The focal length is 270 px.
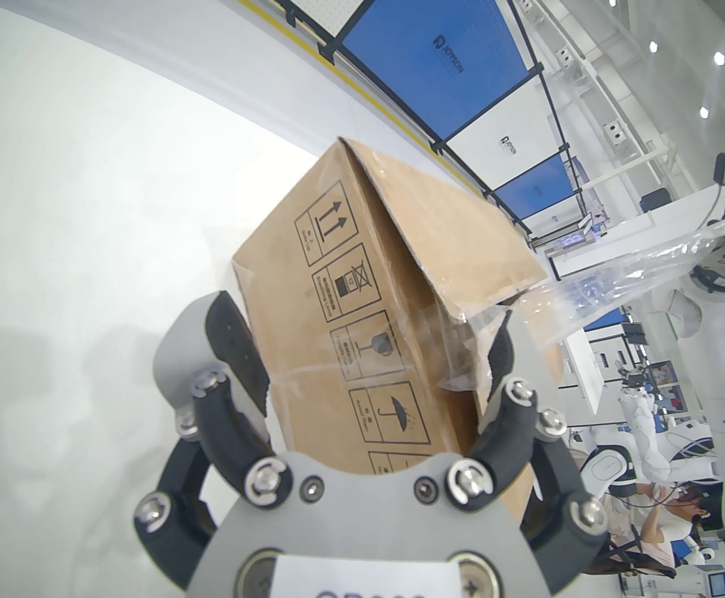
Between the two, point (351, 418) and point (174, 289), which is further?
point (174, 289)

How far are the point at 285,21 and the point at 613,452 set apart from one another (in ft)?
10.583

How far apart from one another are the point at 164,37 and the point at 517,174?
12.309ft

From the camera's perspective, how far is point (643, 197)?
4117 mm

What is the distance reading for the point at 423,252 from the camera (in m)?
0.136

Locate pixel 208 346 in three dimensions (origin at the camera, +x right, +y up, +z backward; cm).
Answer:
(-5.1, -1.5, -8.4)

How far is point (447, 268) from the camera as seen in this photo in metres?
0.143

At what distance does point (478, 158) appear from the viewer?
10.231ft

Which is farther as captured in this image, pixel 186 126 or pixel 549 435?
pixel 186 126

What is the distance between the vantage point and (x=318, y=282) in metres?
0.170

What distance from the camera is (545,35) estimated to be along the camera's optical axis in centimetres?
387.2

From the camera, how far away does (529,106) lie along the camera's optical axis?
2518 mm

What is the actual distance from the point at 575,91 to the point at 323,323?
6269 mm

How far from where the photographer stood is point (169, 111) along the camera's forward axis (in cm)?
24.6

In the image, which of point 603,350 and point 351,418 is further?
point 603,350

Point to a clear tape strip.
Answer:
(594, 283)

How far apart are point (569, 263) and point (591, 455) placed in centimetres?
482.2

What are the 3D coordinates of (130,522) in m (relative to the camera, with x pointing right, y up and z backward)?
(-0.145, -0.135, -0.148)
